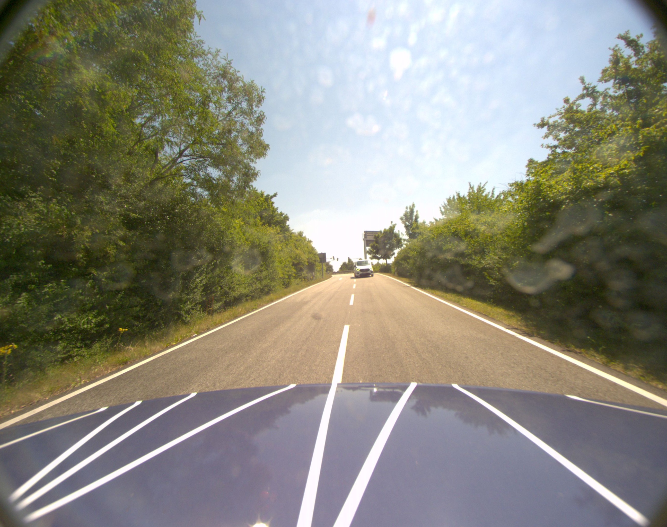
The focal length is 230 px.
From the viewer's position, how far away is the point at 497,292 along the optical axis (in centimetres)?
946

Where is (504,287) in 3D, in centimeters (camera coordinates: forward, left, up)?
(877, -635, -79)

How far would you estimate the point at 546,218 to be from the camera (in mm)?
6041

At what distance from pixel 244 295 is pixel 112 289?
4.62 m

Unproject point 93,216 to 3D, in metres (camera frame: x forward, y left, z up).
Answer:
(5.11, 5.26, 1.08)

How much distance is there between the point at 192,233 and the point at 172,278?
1.56m

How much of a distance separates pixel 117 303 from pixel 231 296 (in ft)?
12.1

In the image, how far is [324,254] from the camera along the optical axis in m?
35.5

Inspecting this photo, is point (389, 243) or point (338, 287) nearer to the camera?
point (338, 287)

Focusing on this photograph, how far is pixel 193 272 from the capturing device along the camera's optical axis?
7.88 m

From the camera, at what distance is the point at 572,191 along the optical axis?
196 inches

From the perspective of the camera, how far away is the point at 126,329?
216 inches

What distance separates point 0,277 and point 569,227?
36.0 ft

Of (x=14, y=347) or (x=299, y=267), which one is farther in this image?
(x=299, y=267)

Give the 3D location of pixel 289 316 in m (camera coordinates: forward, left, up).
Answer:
(7.91, 1.54, -1.70)

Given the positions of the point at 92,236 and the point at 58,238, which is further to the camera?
the point at 92,236

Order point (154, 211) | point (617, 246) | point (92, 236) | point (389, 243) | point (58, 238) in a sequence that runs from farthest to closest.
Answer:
point (389, 243)
point (154, 211)
point (92, 236)
point (617, 246)
point (58, 238)

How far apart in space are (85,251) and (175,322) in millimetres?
2515

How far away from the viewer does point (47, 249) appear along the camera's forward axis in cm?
436

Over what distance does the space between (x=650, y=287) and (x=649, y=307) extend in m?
1.96

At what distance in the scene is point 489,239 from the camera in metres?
10.2

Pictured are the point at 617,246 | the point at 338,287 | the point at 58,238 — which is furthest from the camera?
the point at 338,287

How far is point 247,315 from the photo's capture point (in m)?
8.45
